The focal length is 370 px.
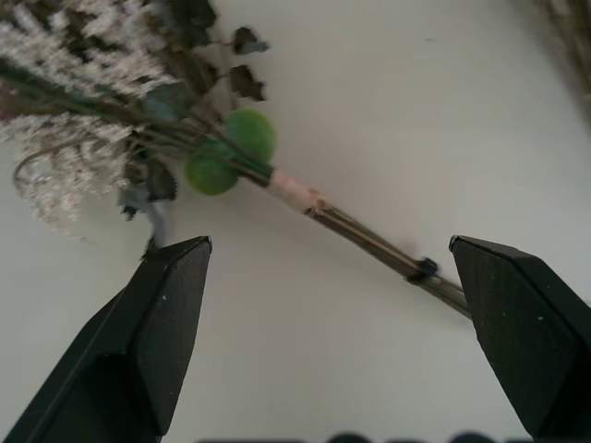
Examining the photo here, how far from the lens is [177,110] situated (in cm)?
15.3

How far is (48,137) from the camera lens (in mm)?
150

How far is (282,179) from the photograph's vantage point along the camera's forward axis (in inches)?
6.58

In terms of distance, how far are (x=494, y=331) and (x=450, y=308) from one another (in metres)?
0.105

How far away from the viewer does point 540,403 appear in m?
0.066

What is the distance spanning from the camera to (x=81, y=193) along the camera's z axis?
0.163m

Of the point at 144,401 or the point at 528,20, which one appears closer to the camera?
the point at 144,401

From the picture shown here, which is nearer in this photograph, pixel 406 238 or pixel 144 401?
pixel 144 401

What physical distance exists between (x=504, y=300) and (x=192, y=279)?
7.1 cm

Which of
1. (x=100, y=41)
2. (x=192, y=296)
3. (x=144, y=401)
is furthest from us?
(x=100, y=41)

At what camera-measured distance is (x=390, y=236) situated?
18.4cm

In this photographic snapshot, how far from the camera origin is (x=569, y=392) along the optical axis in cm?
6.1

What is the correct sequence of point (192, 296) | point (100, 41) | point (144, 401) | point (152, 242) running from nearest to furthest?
point (144, 401), point (192, 296), point (100, 41), point (152, 242)

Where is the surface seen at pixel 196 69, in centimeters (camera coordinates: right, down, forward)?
(-4.2, -6.5, 15.5)

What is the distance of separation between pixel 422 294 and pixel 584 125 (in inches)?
5.05

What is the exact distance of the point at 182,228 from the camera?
183 millimetres

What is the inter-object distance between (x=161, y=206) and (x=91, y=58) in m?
0.073

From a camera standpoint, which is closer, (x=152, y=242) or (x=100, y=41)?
(x=100, y=41)

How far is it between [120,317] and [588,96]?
0.241 metres

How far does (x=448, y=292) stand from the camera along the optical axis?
0.583 ft

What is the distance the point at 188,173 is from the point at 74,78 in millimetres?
57

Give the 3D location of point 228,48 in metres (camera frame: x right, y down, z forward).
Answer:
(-0.035, -0.091, 0.188)

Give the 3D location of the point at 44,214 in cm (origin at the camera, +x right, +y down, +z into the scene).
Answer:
(-12.1, -0.4, 17.4)
